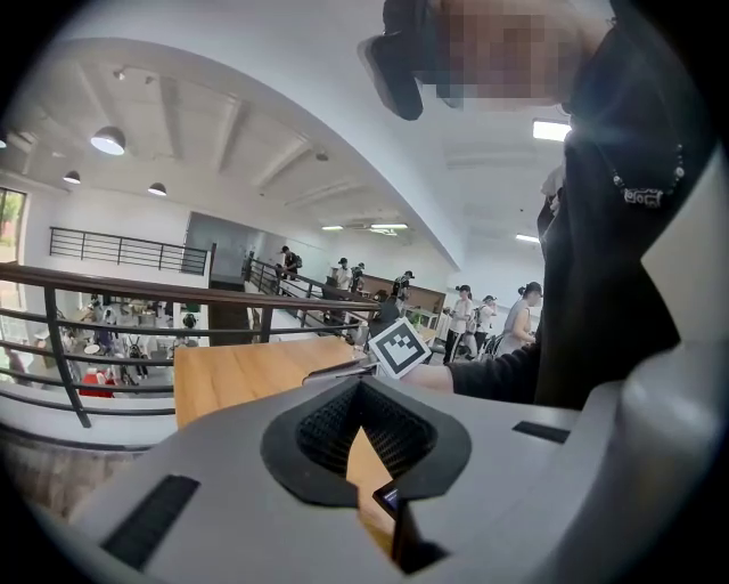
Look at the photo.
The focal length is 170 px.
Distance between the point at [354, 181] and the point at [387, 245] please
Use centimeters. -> The distance is about 245 cm.
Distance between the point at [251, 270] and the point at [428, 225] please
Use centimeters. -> The distance is about 575 cm.
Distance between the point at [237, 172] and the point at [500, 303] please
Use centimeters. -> The distance is about 819 cm.
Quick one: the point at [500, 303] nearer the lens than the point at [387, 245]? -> Yes.
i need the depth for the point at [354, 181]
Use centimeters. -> Around 374 cm.
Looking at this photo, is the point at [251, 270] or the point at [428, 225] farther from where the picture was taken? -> The point at [251, 270] is the farther one.
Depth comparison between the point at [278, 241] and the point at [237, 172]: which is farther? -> The point at [278, 241] is further.
